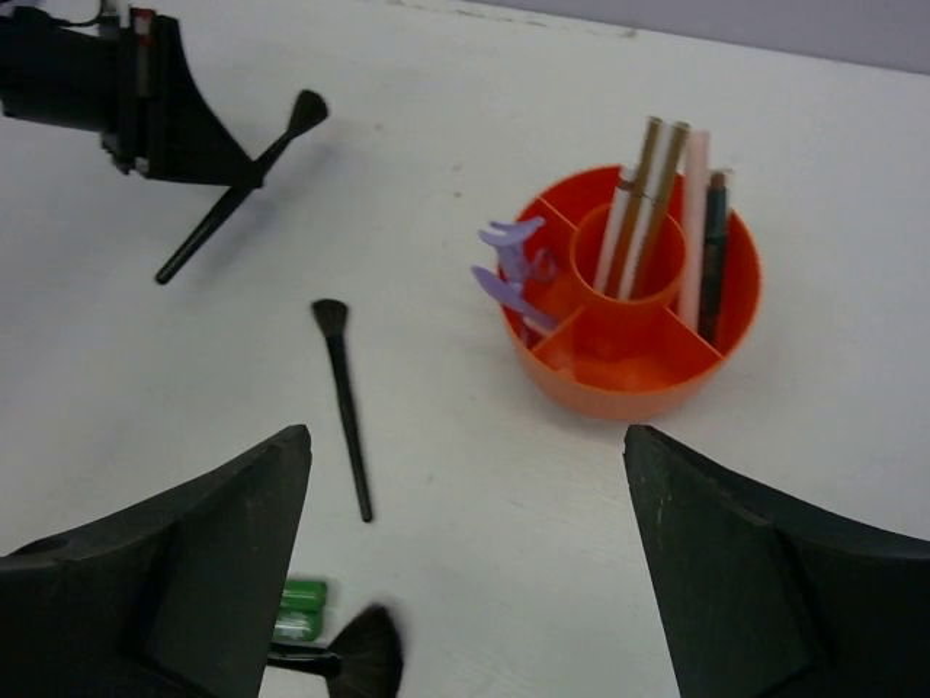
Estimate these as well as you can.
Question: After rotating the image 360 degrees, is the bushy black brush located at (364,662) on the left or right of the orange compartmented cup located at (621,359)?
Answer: left

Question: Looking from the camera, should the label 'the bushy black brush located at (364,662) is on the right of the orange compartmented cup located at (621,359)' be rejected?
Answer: yes

